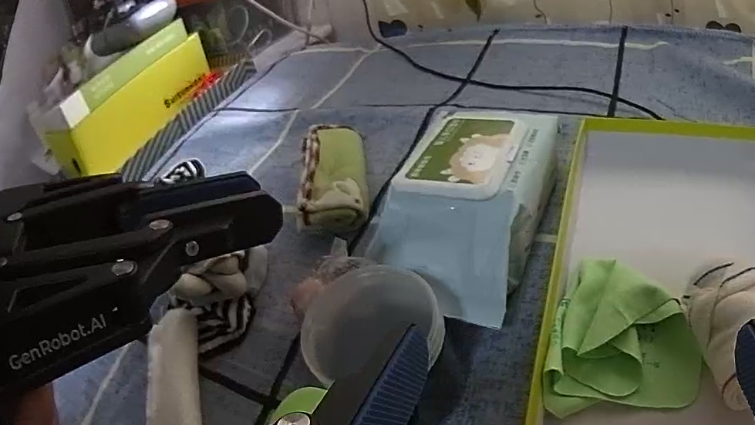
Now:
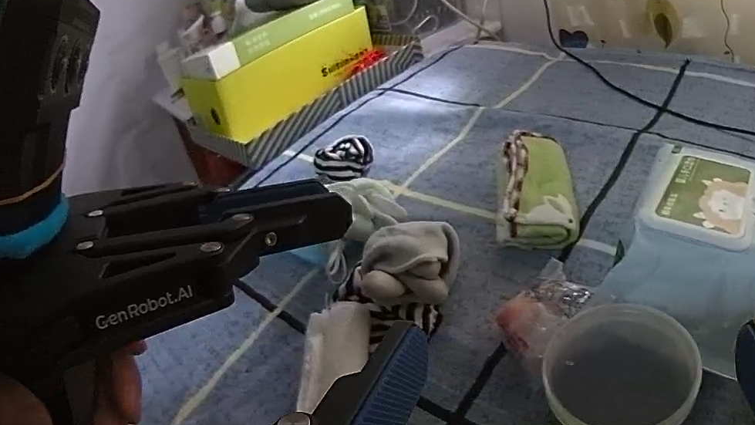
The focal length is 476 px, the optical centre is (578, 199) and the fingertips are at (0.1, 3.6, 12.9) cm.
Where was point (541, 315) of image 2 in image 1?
[318, 291]
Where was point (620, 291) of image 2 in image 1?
[378, 256]
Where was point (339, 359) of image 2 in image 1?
[170, 361]
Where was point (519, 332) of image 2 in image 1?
[303, 311]
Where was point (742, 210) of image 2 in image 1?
[493, 160]
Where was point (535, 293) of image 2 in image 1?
[317, 272]
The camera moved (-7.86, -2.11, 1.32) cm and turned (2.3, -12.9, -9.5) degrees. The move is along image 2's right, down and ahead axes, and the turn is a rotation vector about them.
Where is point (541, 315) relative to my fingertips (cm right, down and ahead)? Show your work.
Match in image 1: (318, 291)
Lens distortion: too large to triangulate
Estimated depth ≈ 25.0 cm
Right of the camera ≈ -2.0 cm
Down from the camera ≈ 6.3 cm
From the fingertips = (right, down, depth) - fingertips = (-2.0, 6.3, 25.0) - (0.1, 3.6, 12.9) = (-2.1, 2.7, 12.1) cm
Between the fingers? no
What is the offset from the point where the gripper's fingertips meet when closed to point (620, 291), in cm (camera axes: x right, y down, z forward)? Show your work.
Match in image 1: (378, 256)
Lens distortion: too large to triangulate
Estimated depth ≈ 25.0 cm
Right of the camera = (x - centre x) · depth / focal length = (620 - 578) · 25.0 / 476 = 2.2 cm
Down from the camera = (y - centre y) · depth / focal length = (291 - 199) · 25.0 / 476 = 4.8 cm
From the fingertips = (right, down, depth) - fingertips = (2.2, 4.8, 25.0) - (0.1, 3.6, 12.9) = (2.1, 1.2, 12.1) cm
Between the fingers? no
